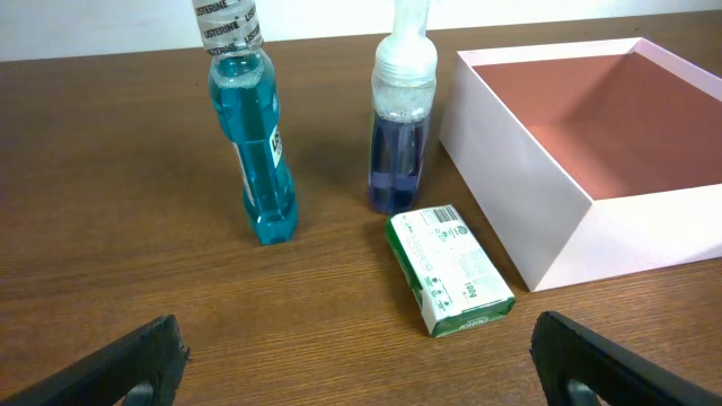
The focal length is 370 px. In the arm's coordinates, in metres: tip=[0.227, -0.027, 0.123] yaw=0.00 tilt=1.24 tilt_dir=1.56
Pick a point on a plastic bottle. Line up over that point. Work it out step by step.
Plastic bottle: pixel (404, 69)
Going straight down, the gripper lands: below the image
Error right in the image ≈ 0.027 m
Error up in the image ≈ 0.183 m
Image right, in the arm's axes = (cos(yaw), sin(yaw)) = (cos(0.00), sin(0.00)) = (1.000, 0.000)
Image up, in the arm's axes = (-sin(yaw), cos(yaw)) = (0.000, 1.000)
Move = error right × image right + error up × image up = 0.027 × (1.000, 0.000) + 0.183 × (0.000, 1.000) = (0.027, 0.183) m
New position = tip + move = (0.227, -0.027) + (0.027, 0.183) = (0.254, 0.156) m
Length of the move = √(0.027² + 0.183²) = 0.185 m
Already lined up (within 0.02 m)? 0.185 ≥ 0.02, so no
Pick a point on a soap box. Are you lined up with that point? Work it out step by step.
Soap box: pixel (465, 297)
Going straight down, the gripper lands: below the image
Error right in the image ≈ 0.066 m
Error up in the image ≈ 0.077 m
Image right, in the arm's axes = (cos(yaw), sin(yaw)) = (cos(0.00), sin(0.00)) = (1.000, 0.000)
Image up, in the arm's axes = (-sin(yaw), cos(yaw)) = (0.000, 1.000)
Move = error right × image right + error up × image up = 0.066 × (1.000, 0.000) + 0.077 × (0.000, 1.000) = (0.066, 0.077) m
New position = tip + move = (0.227, -0.027) + (0.066, 0.077) = (0.293, 0.050) m
Length of the move = √(0.066² + 0.077²) = 0.101 m
Lined up (within 0.02 m)? 0.101 ≥ 0.02, so no
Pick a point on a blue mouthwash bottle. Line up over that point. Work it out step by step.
Blue mouthwash bottle: pixel (241, 78)
Going straight down, the gripper lands: below the image
Error right in the image ≈ -0.064 m
Error up in the image ≈ 0.141 m
Image right, in the arm's axes = (cos(yaw), sin(yaw)) = (cos(0.00), sin(0.00)) = (1.000, 0.000)
Image up, in the arm's axes = (-sin(yaw), cos(yaw)) = (0.000, 1.000)
Move = error right × image right + error up × image up = -0.064 × (1.000, 0.000) + 0.141 × (0.000, 1.000) = (-0.064, 0.141) m
New position = tip + move = (0.227, -0.027) + (-0.064, 0.141) = (0.163, 0.114) m
Length of the move = √((-0.064)² + 0.141²) = 0.155 m
Already lined up (within 0.02 m)? 0.155 ≥ 0.02, so no
